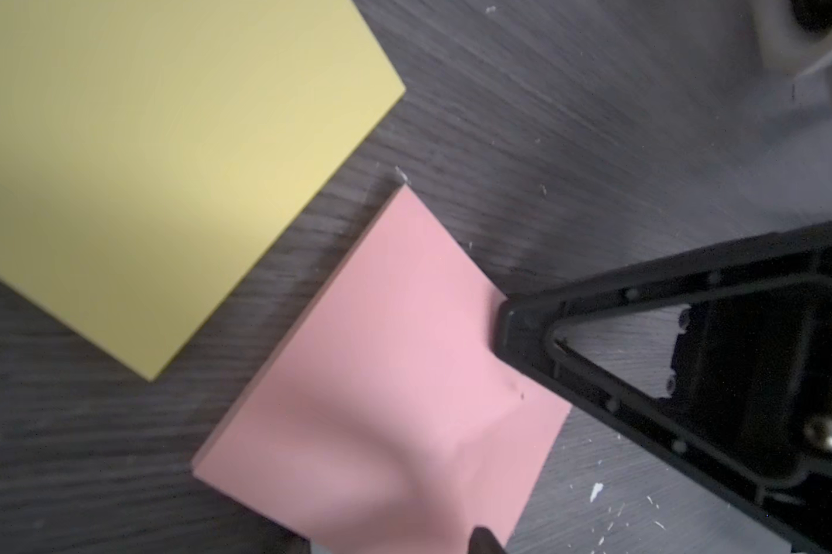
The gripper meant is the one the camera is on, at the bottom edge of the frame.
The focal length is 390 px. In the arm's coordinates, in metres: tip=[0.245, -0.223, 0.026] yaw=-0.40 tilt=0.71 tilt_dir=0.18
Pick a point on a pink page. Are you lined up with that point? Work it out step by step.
Pink page: pixel (383, 440)
Going straight down, the gripper lands at: (376, 549)
Gap right in the image ≈ 0.002 m
Gap up in the image ≈ 0.026 m
Image right, in the arm's axes = (cos(yaw), sin(yaw)) = (cos(-0.40), sin(-0.40)) = (0.921, -0.389)
Image up, in the arm's axes = (-sin(yaw), cos(yaw)) = (0.389, 0.921)
Move = gap right · image right + gap up · image up = 0.002 · (0.921, -0.389) + 0.026 · (0.389, 0.921) = (0.012, 0.023) m
Target = tip + move = (0.245, -0.223) + (0.012, 0.023) = (0.257, -0.200) m
Length of the move = √(0.012² + 0.023²) = 0.026 m
Lined up (within 0.02 m)? 0.026 ≥ 0.02, so no
